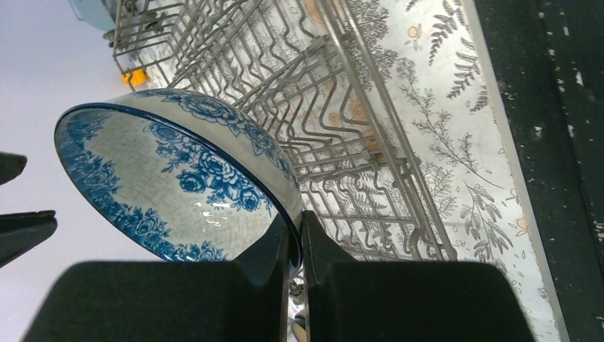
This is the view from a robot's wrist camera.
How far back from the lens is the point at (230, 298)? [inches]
1.3
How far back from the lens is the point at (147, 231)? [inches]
7.1
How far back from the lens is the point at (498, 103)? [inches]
8.3
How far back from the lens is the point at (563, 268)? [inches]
9.4
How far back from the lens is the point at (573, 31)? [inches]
6.6
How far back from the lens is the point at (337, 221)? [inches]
17.1
